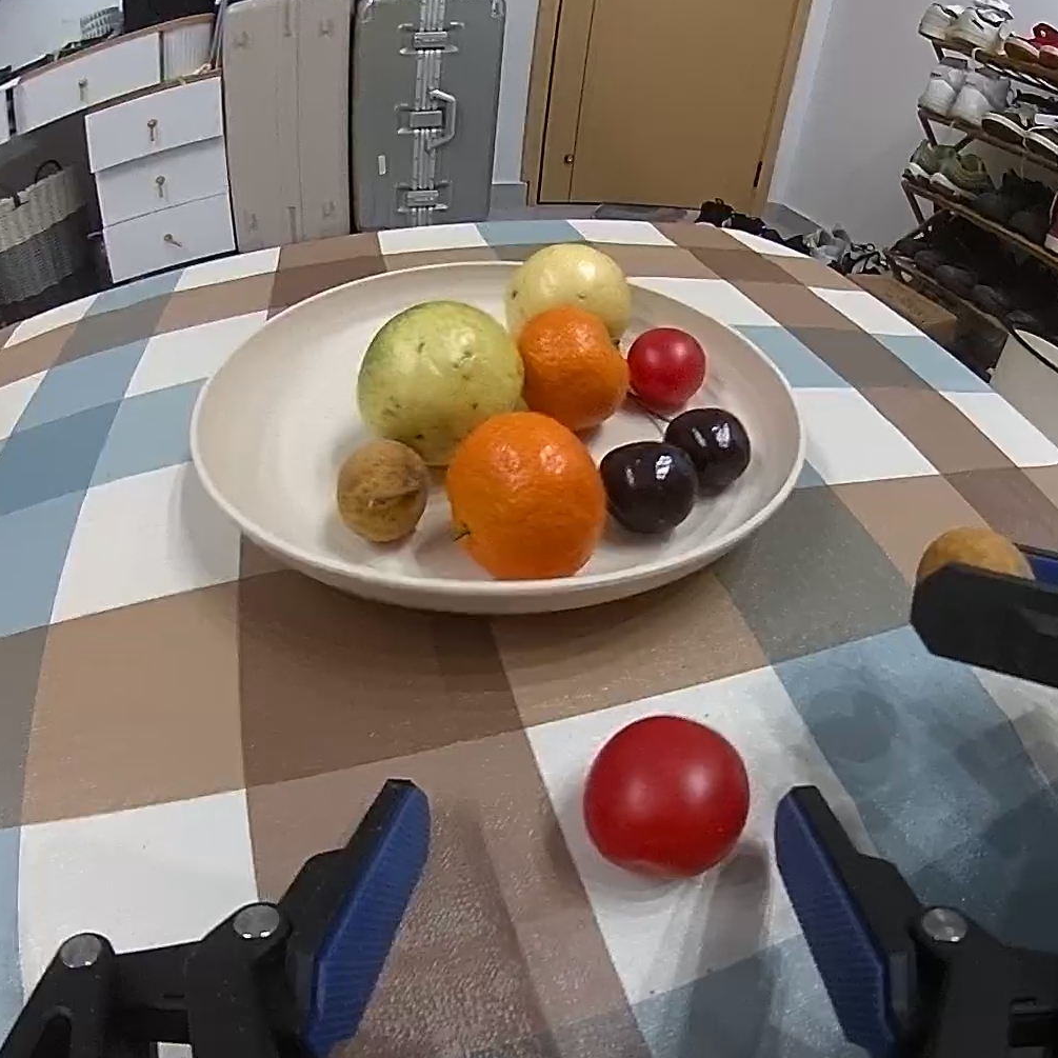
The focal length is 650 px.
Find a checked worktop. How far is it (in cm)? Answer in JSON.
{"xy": [94, 638], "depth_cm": 16.0}
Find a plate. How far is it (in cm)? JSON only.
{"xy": [252, 427], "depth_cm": 21.4}
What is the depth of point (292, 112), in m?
1.215
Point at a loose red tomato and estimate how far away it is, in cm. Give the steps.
Location: (667, 796)
Endpoints: (582, 796), (751, 796)
Size in pixels = 751 − 582 = 169 px
Physical size ≈ 3.6 cm
Depth = focal length × physical size / size in pixels = 650 × 3.6 / 169 = 13.8 cm
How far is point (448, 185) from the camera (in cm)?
157.5
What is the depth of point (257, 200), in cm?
138.0
